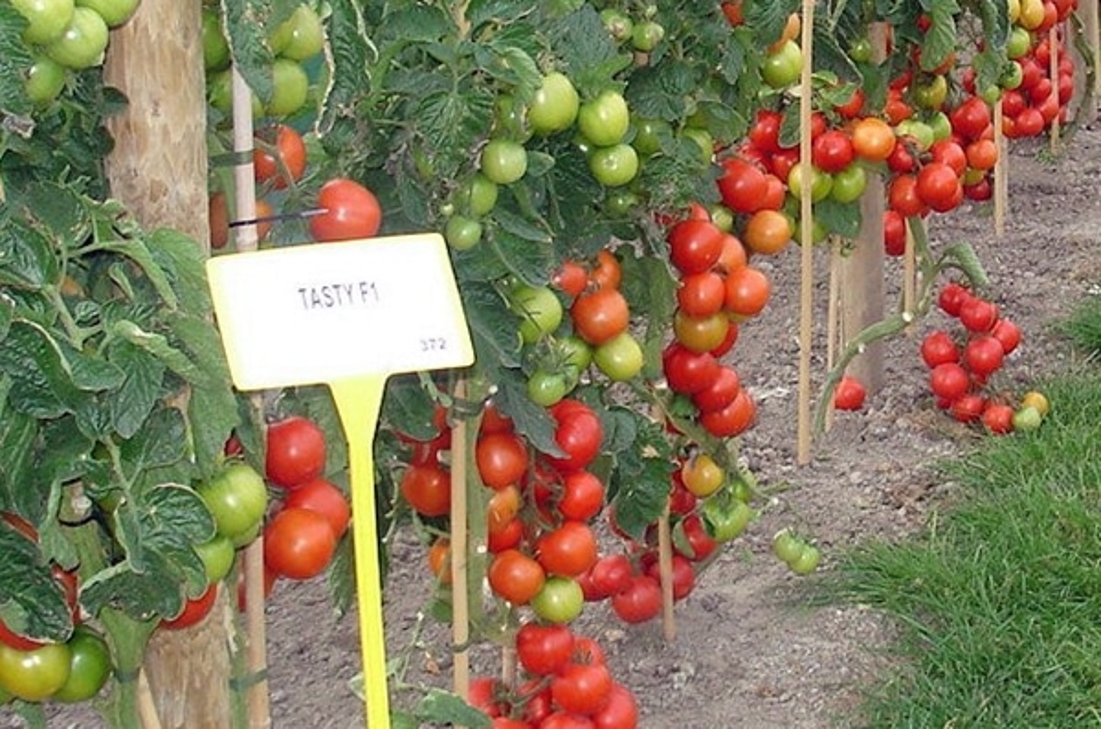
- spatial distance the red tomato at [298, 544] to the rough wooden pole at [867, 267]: 7 ft
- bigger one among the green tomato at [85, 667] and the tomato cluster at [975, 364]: the tomato cluster
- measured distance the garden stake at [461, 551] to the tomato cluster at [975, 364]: 5 ft
